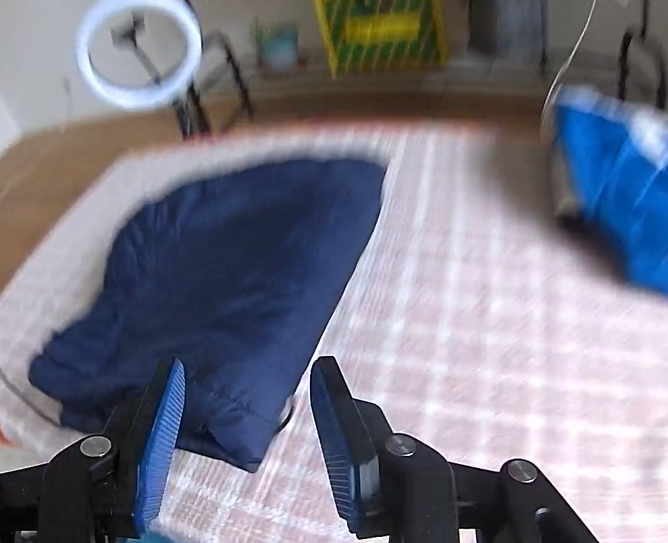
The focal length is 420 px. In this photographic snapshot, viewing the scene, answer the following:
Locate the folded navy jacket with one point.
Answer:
[227, 285]

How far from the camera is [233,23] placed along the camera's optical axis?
1.240 m

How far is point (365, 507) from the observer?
7.1 cm

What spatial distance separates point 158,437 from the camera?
3.14 inches

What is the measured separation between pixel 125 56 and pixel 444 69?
1477 mm

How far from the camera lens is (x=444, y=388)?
34.1 centimetres

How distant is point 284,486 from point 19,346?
1.425 ft

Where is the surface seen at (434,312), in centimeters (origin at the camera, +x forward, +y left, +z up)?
(39.6, -9.8, -3.9)

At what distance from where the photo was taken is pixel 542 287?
0.395 meters

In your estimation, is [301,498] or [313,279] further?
[313,279]

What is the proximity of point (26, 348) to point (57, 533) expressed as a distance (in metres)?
0.554

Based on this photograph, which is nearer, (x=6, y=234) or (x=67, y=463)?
(x=67, y=463)

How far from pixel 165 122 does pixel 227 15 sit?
0.609 metres

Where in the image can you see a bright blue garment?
(652,211)

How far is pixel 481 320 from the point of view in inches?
15.00

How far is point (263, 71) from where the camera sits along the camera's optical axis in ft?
3.813

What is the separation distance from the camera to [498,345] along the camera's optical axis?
0.360m

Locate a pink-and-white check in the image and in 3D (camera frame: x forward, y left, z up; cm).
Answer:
[490, 325], at (37.5, -15.0, -5.1)

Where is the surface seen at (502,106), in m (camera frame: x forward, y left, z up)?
(1.228, -0.579, 0.526)

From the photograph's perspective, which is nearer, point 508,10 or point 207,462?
point 207,462
